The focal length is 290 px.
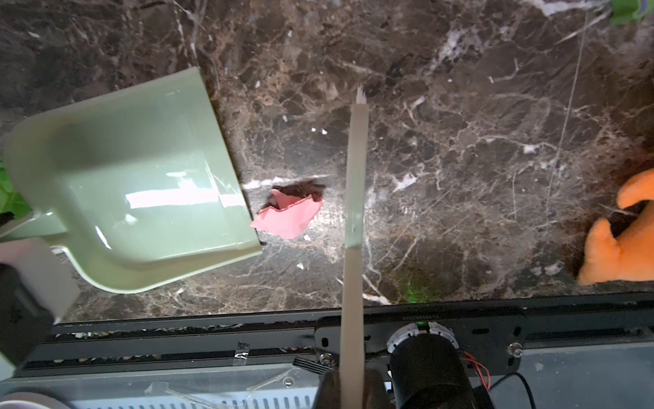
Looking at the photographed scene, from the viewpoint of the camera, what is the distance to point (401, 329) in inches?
10.13

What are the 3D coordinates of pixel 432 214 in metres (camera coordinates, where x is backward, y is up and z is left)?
(-0.234, -0.008, -0.087)

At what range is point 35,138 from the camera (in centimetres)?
19.2

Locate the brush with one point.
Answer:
(355, 174)

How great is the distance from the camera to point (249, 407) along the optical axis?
31.1 cm

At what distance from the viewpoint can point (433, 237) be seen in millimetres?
241

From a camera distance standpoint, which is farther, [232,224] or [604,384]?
[604,384]

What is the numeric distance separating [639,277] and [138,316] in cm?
42.4

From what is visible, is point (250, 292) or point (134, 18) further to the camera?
point (250, 292)

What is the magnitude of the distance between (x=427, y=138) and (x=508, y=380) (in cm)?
25.1

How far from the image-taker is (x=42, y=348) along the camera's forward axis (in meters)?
0.298

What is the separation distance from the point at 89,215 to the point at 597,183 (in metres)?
0.390

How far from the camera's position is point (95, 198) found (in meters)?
0.228

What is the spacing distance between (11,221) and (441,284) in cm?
30.8

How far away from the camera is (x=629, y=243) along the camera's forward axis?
0.686 ft

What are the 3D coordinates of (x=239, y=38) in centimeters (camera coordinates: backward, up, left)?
(-20.3, 10.1, 5.7)

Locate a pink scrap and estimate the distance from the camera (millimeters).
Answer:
[288, 214], 233 millimeters

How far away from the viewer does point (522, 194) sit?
0.737ft

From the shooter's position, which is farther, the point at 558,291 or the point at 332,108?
the point at 558,291
